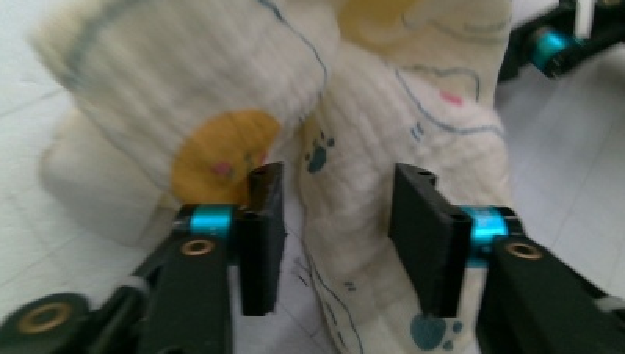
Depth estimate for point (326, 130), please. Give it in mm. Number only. 102
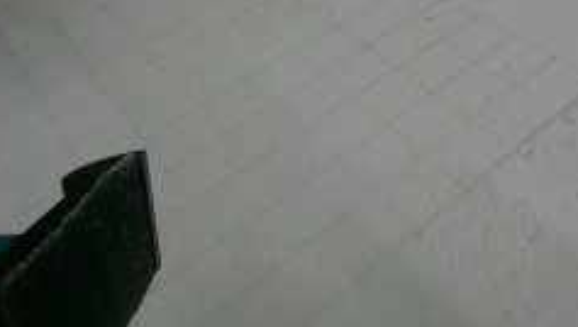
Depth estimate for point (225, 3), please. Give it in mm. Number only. 256
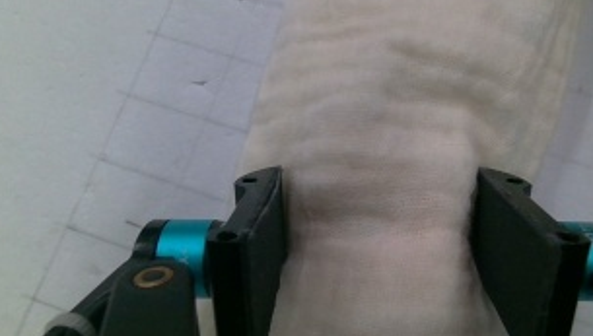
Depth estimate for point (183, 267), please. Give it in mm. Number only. 70
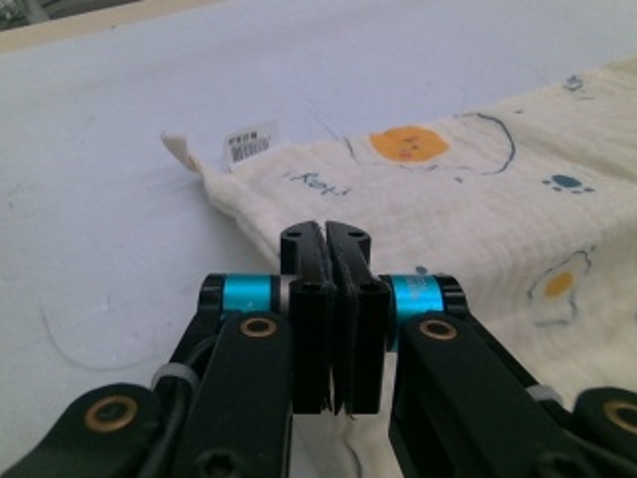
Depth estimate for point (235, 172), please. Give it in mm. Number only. 186
